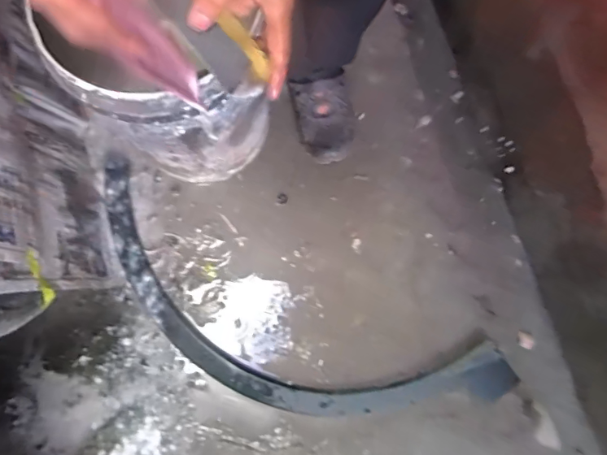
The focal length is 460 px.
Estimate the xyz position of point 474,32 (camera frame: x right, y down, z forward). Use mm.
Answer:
(444, -507, 1192)

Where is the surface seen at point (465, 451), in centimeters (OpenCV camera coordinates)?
(27.8, 38.4, 78.8)

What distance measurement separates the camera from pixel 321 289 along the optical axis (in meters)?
0.868

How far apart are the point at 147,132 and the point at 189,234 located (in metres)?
0.271

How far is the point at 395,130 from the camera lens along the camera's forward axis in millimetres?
944

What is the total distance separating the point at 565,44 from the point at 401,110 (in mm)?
324

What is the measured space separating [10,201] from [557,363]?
47.07 inches

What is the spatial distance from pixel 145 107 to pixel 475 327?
2.188 ft

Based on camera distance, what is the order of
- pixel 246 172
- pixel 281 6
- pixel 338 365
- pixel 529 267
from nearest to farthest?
pixel 281 6 < pixel 338 365 < pixel 246 172 < pixel 529 267

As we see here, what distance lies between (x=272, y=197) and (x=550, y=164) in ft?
1.842

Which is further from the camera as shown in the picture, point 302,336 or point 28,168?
point 302,336

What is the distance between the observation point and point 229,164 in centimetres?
85.3

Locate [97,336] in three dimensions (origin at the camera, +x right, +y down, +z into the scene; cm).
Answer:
(-37.2, 19.7, 83.2)

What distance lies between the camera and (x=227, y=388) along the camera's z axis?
815 mm

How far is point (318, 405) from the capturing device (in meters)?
0.815

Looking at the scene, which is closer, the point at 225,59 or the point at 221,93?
the point at 225,59

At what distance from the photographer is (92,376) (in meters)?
0.820

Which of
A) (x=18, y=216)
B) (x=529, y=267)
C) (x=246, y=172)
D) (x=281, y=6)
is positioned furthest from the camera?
(x=529, y=267)

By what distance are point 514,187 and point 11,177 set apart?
43.76 inches

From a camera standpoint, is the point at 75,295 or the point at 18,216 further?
the point at 75,295

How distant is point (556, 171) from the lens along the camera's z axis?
903 millimetres

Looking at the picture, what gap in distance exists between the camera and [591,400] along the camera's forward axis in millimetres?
1179

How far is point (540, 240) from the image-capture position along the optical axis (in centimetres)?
107.3
